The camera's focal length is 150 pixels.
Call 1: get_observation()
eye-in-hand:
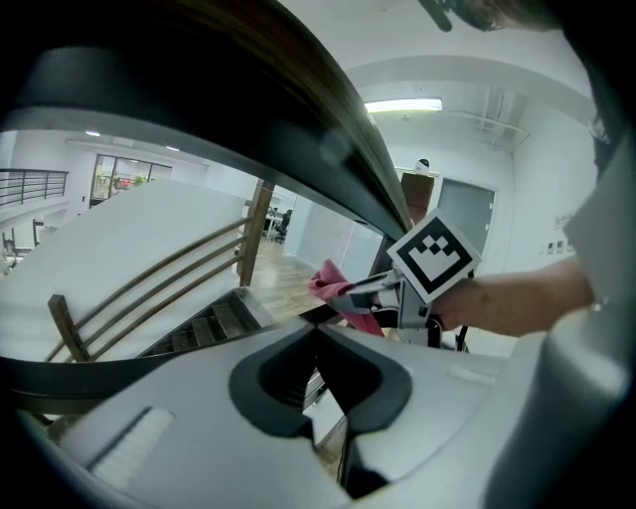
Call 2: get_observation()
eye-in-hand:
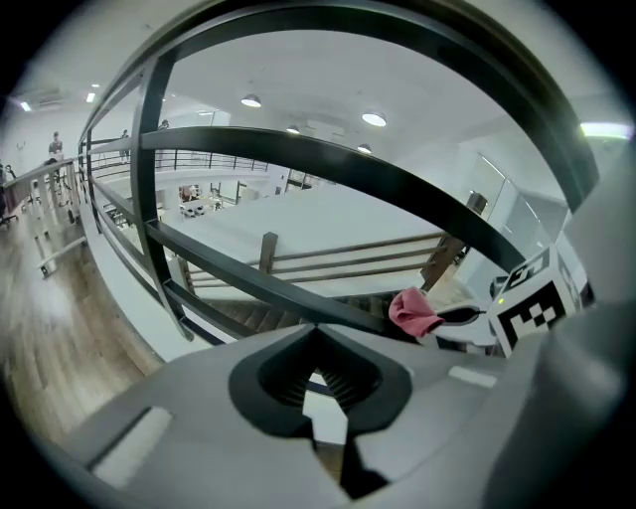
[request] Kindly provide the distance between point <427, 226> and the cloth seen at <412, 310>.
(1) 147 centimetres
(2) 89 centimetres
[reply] (1) 147 centimetres
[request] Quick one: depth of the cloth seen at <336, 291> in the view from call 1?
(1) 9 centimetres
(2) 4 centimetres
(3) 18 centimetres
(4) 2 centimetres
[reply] (3) 18 centimetres
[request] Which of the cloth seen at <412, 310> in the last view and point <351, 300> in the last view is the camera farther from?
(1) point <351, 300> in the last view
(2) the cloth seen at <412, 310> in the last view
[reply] (1) point <351, 300> in the last view
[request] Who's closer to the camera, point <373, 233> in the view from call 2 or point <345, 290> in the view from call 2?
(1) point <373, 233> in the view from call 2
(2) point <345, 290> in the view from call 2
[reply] (1) point <373, 233> in the view from call 2
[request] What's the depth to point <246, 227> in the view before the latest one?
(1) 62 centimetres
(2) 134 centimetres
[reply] (2) 134 centimetres
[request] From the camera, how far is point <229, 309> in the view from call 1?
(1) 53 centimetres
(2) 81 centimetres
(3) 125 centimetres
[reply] (3) 125 centimetres
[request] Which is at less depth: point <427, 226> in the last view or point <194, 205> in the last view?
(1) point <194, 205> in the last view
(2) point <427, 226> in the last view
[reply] (2) point <427, 226> in the last view
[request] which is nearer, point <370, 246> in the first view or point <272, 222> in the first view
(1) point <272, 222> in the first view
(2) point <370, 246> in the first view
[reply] (2) point <370, 246> in the first view
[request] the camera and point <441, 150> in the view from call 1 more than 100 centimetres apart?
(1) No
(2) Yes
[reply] (2) Yes
